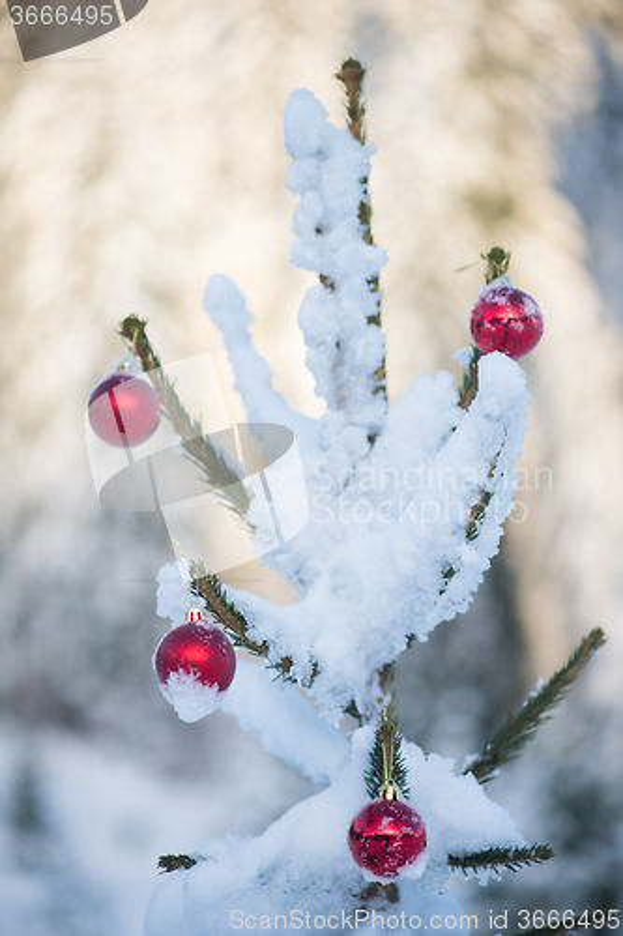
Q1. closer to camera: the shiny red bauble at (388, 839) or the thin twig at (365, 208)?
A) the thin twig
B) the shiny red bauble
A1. B)

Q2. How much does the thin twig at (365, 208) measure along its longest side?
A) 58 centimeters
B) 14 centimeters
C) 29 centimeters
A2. C)

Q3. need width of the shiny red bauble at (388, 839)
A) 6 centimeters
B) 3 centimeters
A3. A)

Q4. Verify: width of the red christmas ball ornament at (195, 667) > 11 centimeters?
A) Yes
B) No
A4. B)

